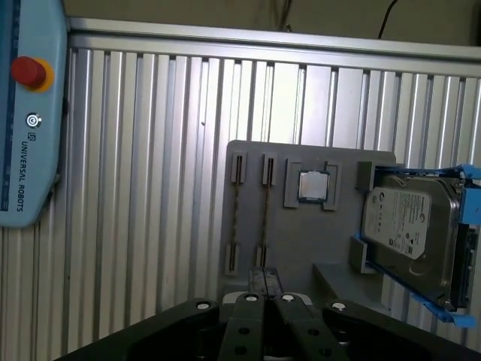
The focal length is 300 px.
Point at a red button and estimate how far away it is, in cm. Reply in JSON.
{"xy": [28, 72], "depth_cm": 30.3}
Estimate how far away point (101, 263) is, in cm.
37.5
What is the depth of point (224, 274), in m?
0.37
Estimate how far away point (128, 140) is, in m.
0.36
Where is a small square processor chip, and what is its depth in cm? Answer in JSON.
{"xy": [312, 186], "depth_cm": 35.0}
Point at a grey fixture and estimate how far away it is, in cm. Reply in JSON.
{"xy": [301, 247], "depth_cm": 36.6}
